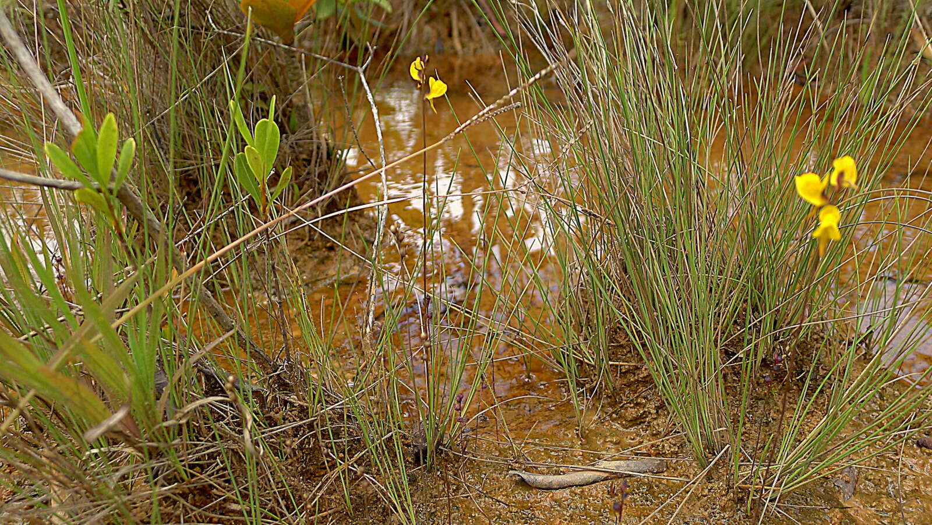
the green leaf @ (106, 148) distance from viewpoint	19 inches
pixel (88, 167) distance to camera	19 inches
